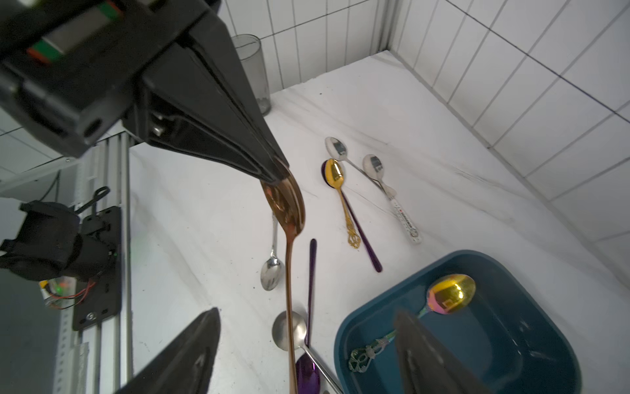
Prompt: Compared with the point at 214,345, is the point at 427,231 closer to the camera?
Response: no

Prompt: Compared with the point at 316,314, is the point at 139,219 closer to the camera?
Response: no

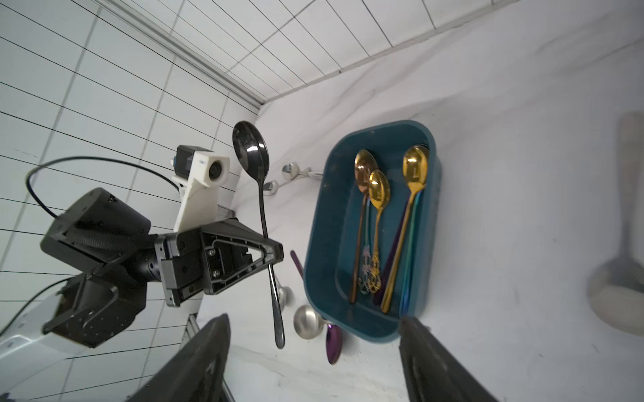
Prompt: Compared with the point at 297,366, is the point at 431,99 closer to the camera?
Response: yes

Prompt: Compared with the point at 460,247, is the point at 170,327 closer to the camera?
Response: no

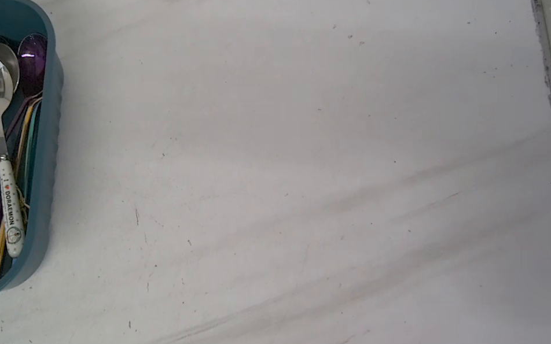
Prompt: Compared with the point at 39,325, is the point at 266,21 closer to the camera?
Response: no

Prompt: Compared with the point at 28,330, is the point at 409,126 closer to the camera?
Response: no

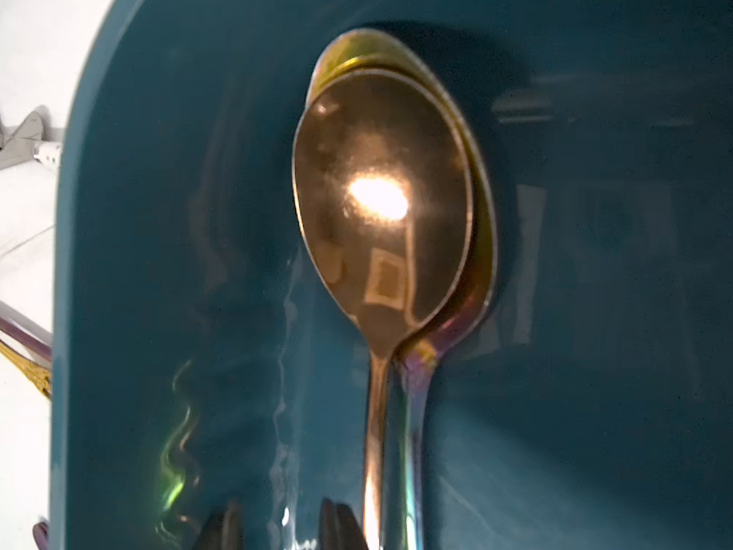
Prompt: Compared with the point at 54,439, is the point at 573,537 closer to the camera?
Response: no

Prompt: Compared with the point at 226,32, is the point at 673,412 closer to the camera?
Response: no

